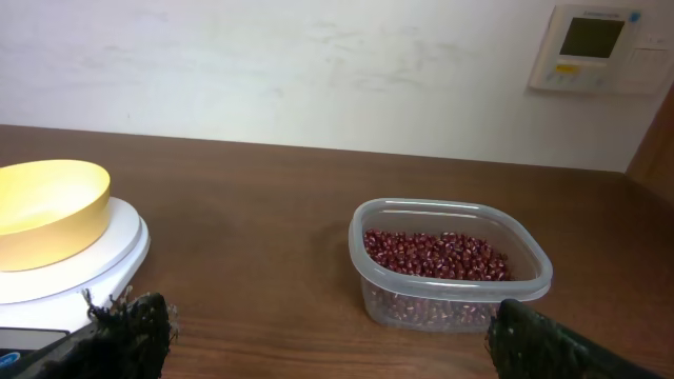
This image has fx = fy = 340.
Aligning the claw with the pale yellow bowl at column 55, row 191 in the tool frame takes 11 inches to the left and 3 inches down.
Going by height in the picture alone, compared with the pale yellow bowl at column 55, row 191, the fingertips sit lower.
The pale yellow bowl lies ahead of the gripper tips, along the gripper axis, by 9 inches.
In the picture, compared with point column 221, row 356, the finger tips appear higher.
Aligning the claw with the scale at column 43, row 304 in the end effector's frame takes 9 inches to the left and 5 inches down.
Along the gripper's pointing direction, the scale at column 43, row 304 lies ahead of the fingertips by 5 inches.
